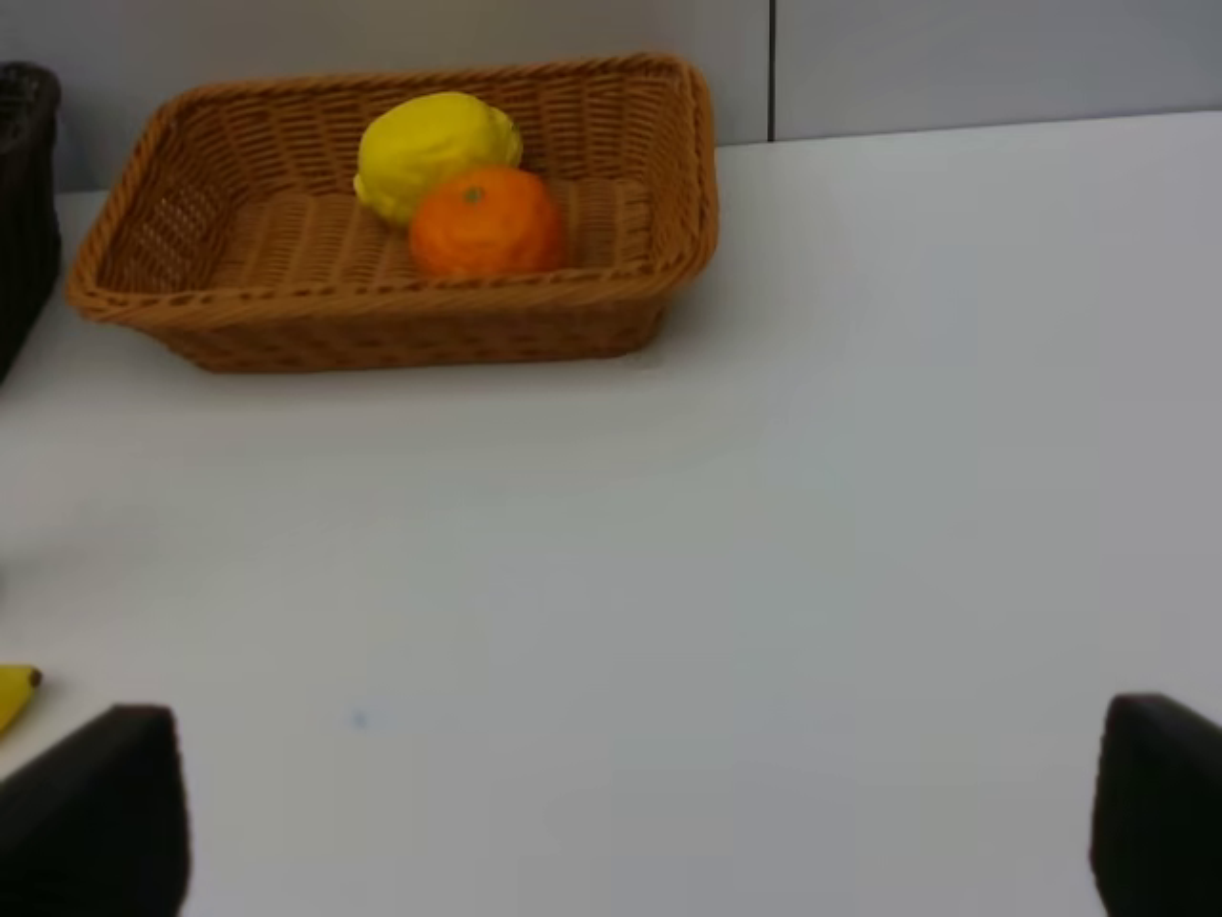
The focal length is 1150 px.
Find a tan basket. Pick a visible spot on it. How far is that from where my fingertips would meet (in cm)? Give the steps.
Where the fingertips would meet: pixel (655, 760), depth ≈ 12.0 cm
Tan basket: pixel (228, 316), depth ≈ 51.0 cm
Ahead = object depth − fingertip depth = 51.0 − 12.0 = 39.0 cm
Right of the fingertips ≈ -17.3 cm
Down from the fingertips ≈ -9.6 cm
Straight-line distance = √(ahead² + right² + down²) = √(39.0² + (-17.3)² + (-9.6)²) = 43.7 cm
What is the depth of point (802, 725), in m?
0.415
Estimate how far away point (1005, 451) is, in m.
0.497
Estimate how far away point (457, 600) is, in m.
0.472
